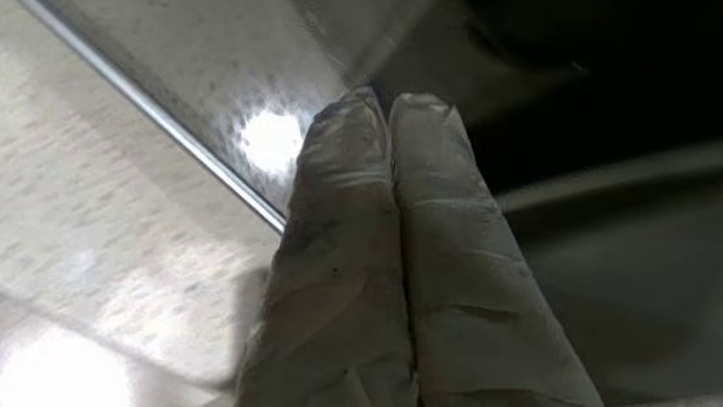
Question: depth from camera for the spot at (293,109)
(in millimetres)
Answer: It's 347 millimetres away.

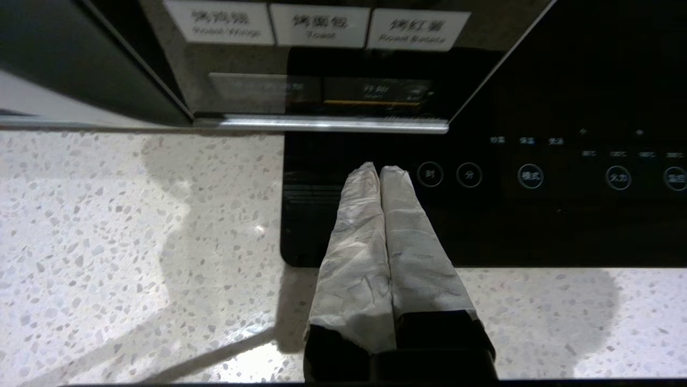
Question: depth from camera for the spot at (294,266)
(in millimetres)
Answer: It's 161 millimetres away.

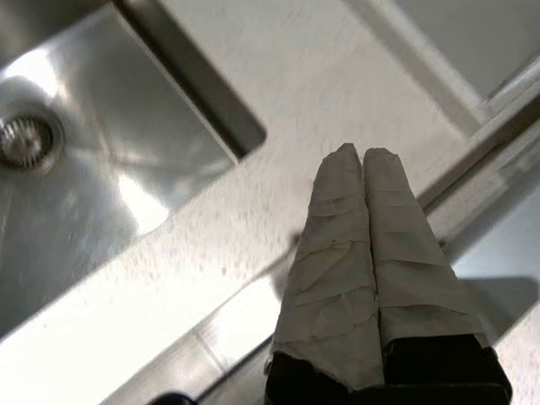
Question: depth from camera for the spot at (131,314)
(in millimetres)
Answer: It's 435 millimetres away.

